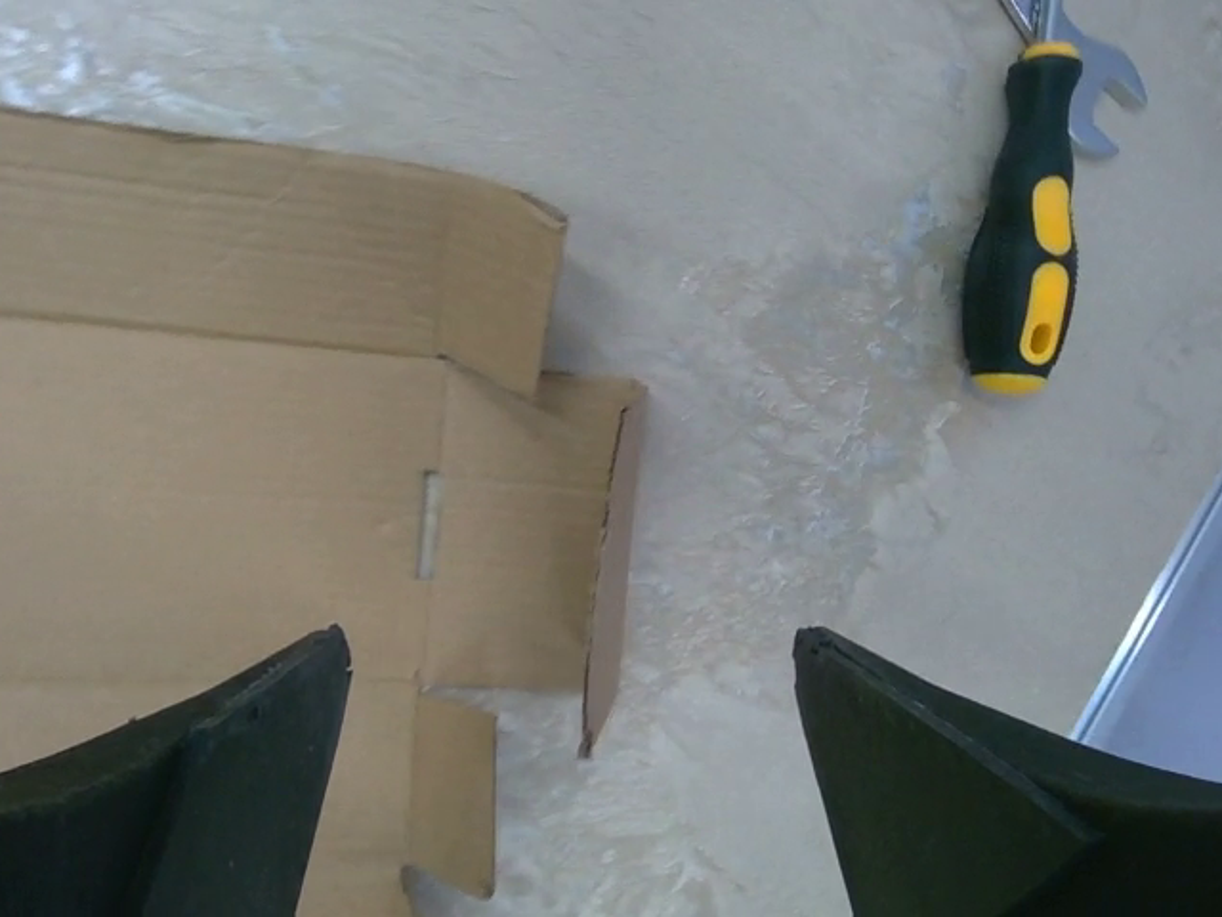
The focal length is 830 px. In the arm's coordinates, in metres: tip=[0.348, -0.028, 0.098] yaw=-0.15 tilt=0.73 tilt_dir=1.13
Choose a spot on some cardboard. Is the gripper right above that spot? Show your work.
Cardboard: at (170, 428)
Where the gripper would land: (490, 584)
Error right in the picture: about -0.081 m
Error up in the picture: about 0.044 m
Picture right, in the arm's axes = (cos(yaw), sin(yaw)) = (cos(-0.15), sin(-0.15)) = (0.989, -0.149)
Picture up, in the arm's axes = (-sin(yaw), cos(yaw)) = (0.149, 0.989)
Move = error right * picture right + error up * picture up = -0.081 * (0.989, -0.149) + 0.044 * (0.149, 0.989) = (-0.074, 0.056) m
Target = tip + move = (0.348, -0.028) + (-0.074, 0.056) = (0.274, 0.028) m
Length of the move = sqrt((-0.074)^2 + 0.056^2) = 0.093 m
Lined up (within 0.02 m)? 0.093 >= 0.02, so no
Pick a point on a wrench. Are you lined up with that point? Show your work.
Wrench: at (1110, 77)
Where the gripper would land: (490, 584)
Error right in the picture: about 0.201 m
Error up in the picture: about 0.156 m
Picture right, in the arm's axes = (cos(yaw), sin(yaw)) = (cos(-0.15), sin(-0.15)) = (0.989, -0.149)
Picture up, in the arm's axes = (-sin(yaw), cos(yaw)) = (0.149, 0.989)
Move = error right * picture right + error up * picture up = 0.201 * (0.989, -0.149) + 0.156 * (0.149, 0.989) = (0.222, 0.124) m
Target = tip + move = (0.348, -0.028) + (0.222, 0.124) = (0.570, 0.096) m
Length of the move = sqrt(0.222^2 + 0.124^2) = 0.254 m
Lined up (within 0.02 m)? 0.254 >= 0.02, so no
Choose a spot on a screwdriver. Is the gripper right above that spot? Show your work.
Screwdriver: at (1020, 281)
Where the gripper would land: (490, 584)
Error right in the picture: about 0.151 m
Error up in the picture: about 0.086 m
Picture right, in the arm's axes = (cos(yaw), sin(yaw)) = (cos(-0.15), sin(-0.15)) = (0.989, -0.149)
Picture up, in the arm's axes = (-sin(yaw), cos(yaw)) = (0.149, 0.989)
Move = error right * picture right + error up * picture up = 0.151 * (0.989, -0.149) + 0.086 * (0.149, 0.989) = (0.162, 0.063) m
Target = tip + move = (0.348, -0.028) + (0.162, 0.063) = (0.510, 0.035) m
Length of the move = sqrt(0.162^2 + 0.063^2) = 0.174 m
Lined up (within 0.02 m)? 0.174 >= 0.02, so no
